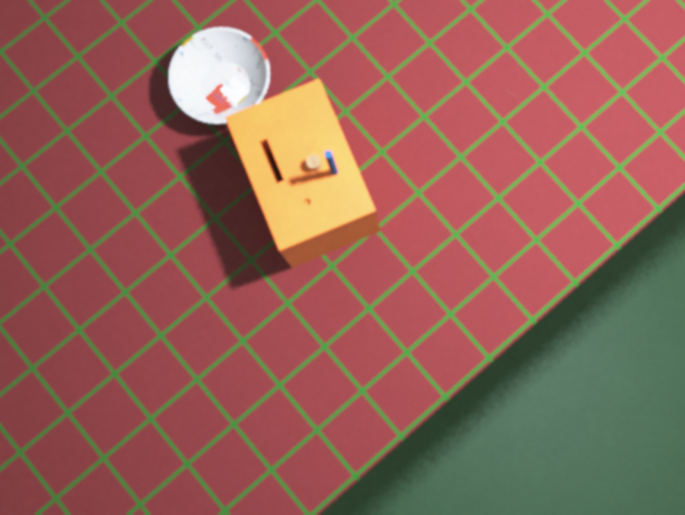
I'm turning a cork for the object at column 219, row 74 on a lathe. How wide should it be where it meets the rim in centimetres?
8.5 centimetres
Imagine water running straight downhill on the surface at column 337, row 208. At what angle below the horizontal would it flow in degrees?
0°
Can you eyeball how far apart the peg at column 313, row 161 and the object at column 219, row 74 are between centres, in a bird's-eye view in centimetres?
13.3 centimetres
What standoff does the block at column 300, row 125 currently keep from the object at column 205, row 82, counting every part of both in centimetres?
1.1 centimetres
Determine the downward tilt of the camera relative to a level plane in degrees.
78°
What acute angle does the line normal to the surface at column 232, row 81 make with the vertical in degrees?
0°
